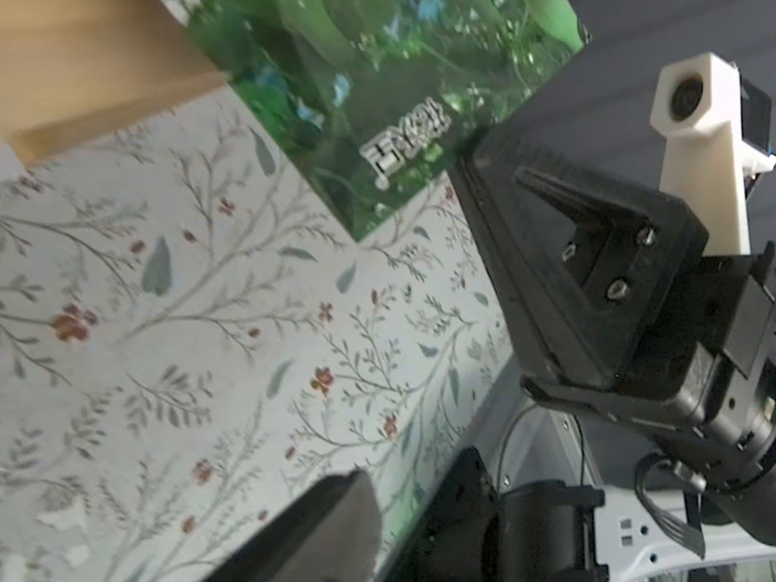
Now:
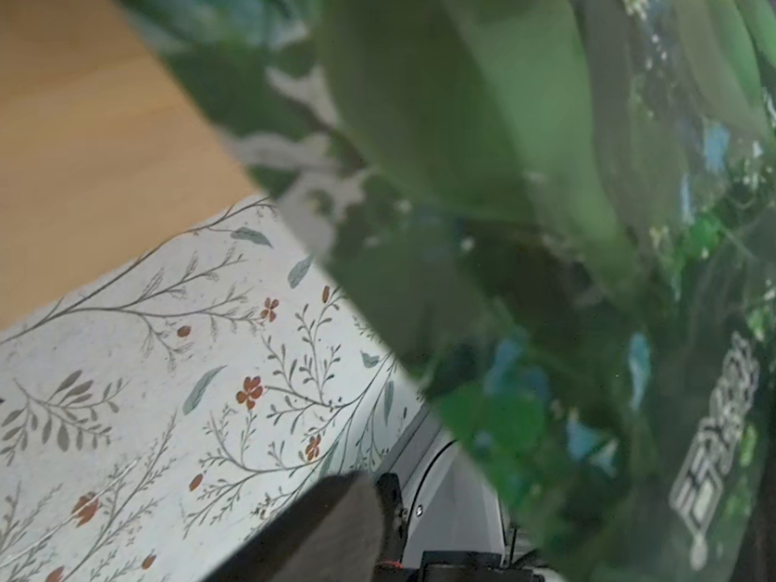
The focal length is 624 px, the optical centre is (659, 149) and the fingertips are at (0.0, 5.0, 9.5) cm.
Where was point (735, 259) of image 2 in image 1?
[438, 64]
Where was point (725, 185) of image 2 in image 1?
[434, 27]
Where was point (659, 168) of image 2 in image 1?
[375, 9]
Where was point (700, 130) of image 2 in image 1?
out of view
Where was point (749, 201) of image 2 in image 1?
[457, 38]
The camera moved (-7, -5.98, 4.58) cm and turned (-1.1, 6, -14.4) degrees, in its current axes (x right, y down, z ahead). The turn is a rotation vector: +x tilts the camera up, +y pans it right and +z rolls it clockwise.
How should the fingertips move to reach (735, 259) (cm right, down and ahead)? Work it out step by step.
Same point in image 1: (438, 64)
Lens distortion: small
With the camera's turn undone = (438, 64) rotated by (1.1, -6, 14.4) degrees = (393, -15)
Disparity in x = 393 - 735 = -342 px
Pixels from centre = 393 - 659 = -266 px
Depth = (focal length * move right - pixels from centre * move ahead) / disparity = (624 * (-7) - (-266) * 4.58) / (-342) = (-4368 - (-1218.28)) / (-342) = -3149.72 / (-342) = 9.2 cm
Right of the camera = (x - centre x) * depth / focal length = (735 - 659) * 9.2 / 624 = 1.1 cm
Down from the camera = (y - centre y) * depth / focal length = (259 - 149) * 9.2 / 624 = 1.6 cm
From the fingertips = (right, down, depth) - fingertips = (1.1, 1.6, 9.2) - (0.0, 5.0, 9.5) = (1.1, -3.4, -0.3) cm
Between the fingers? no
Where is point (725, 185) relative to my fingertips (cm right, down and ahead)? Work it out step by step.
Same point in image 1: (434, 27)
Lens distortion: small
With the camera's turn undone = (434, 27) rotated by (1.1, -6, 14.4) degrees = (398, -54)
Disparity in x = 398 - 725 = -327 px
Pixels from centre = 398 - 659 = -261 px
Depth = (focal length * move right - pixels from centre * move ahead) / disparity = (624 * (-7) - (-261) * 4.58) / (-327) = (-4368 - (-1195.38)) / (-327) = -3172.62 / (-327) = 9.7 cm
Right of the camera = (x - centre x) * depth / focal length = (725 - 659) * 9.7 / 624 = 1.0 cm
Down from the camera = (y - centre y) * depth / focal length = (185 - 149) * 9.7 / 624 = 0.6 cm
From the fingertips = (right, down, depth) - fingertips = (1.0, 0.6, 9.7) - (0.0, 5.0, 9.5) = (1.0, -4.4, 0.2) cm
Between the fingers? no
